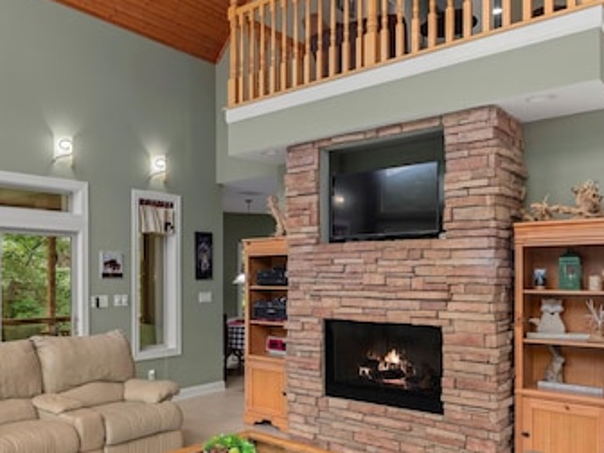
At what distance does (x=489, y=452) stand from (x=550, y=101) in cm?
239

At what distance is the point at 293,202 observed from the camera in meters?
5.59

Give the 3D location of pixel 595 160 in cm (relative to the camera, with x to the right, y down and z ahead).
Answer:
(202, -47, 481)

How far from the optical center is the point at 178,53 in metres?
7.30

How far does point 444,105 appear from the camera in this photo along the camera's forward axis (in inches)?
179

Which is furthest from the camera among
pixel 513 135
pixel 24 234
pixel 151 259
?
pixel 151 259

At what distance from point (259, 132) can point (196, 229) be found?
2.31 metres

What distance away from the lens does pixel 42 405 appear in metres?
4.23

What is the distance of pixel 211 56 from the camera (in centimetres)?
767

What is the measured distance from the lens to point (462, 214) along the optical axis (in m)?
4.67

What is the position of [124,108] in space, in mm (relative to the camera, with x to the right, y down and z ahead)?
(-1944, -1296, 6690)

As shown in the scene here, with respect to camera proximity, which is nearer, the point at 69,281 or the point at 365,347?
the point at 365,347

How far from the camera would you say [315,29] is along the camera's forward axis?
6021mm

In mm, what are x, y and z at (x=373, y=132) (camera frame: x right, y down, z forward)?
(535, -743, 5079)

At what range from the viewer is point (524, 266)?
482 centimetres

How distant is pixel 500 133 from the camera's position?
4.62m

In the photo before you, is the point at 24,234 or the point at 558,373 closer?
the point at 558,373

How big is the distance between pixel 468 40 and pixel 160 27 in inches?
150

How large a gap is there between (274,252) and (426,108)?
7.39ft

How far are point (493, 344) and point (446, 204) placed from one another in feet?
3.31

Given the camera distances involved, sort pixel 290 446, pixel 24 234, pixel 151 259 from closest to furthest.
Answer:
pixel 290 446 < pixel 24 234 < pixel 151 259

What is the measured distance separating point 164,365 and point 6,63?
3.67 metres

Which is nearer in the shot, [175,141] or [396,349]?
[396,349]
